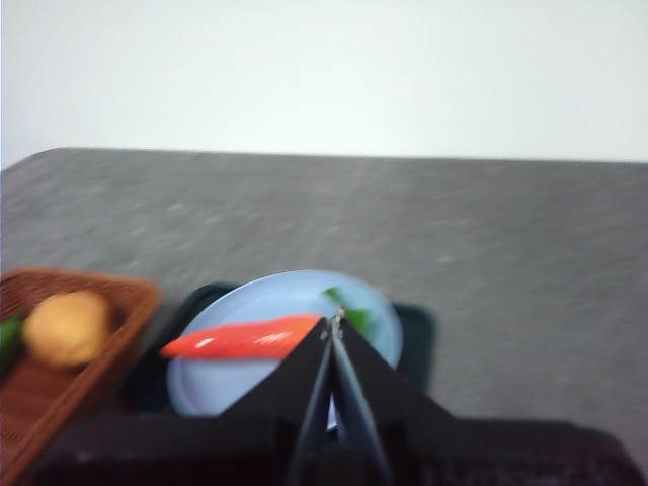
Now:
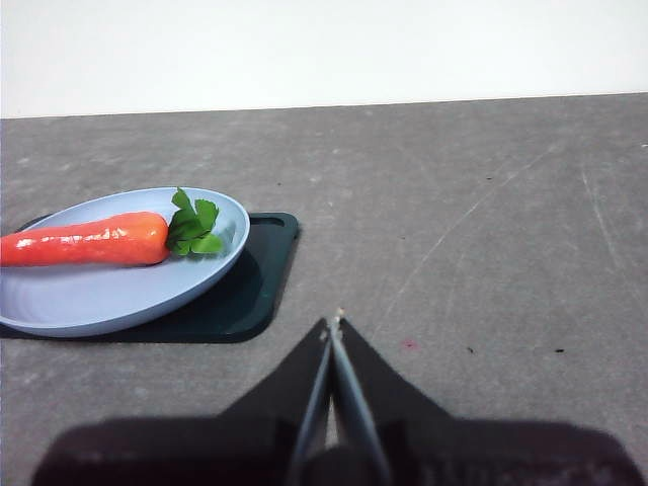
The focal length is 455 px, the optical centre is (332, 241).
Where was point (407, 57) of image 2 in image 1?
[538, 116]
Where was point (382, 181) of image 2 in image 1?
[512, 271]
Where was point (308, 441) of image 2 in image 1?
on the gripper
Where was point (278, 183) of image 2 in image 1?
[408, 261]
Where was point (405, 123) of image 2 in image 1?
[532, 188]
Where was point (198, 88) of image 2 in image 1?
[324, 135]
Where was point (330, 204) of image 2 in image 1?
[462, 296]
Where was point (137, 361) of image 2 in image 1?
hidden
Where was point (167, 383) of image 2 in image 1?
out of view
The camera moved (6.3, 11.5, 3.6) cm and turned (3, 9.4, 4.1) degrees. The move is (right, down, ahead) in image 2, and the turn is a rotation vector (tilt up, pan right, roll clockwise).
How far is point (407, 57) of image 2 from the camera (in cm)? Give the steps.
Same point in image 1: (538, 116)
Lens distortion: small
With the camera's turn undone = (538, 116) rotated by (-3, -9.4, -4.1) degrees = (444, 137)
Parallax in y = 137 - 57 = 80 px
Pixels from centre = 137 - 241 = -104 px
Depth = (focal length × move down - pixels from centre × move ahead) / parallax = (455 × 11.5 - (-104) × 3.6) / 80 = (5232.5 - (-374.4)) / 80 = 5606.9 / 80 = 70.1 cm
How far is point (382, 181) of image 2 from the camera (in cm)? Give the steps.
Same point in image 1: (512, 271)
Lens distortion: small
With the camera's turn undone = (512, 271) rotated by (-3, -9.4, -4.1) degrees = (433, 283)
Parallax in y = 283 - 181 = 102 px
Pixels from centre = 283 - 241 = 42 px
Depth = (focal length × move down - pixels from centre × move ahead) / parallax = (455 × 11.5 - 42 × 3.6) / 102 = (5232.5 - 151.2) / 102 = 5081.3 / 102 = 49.8 cm
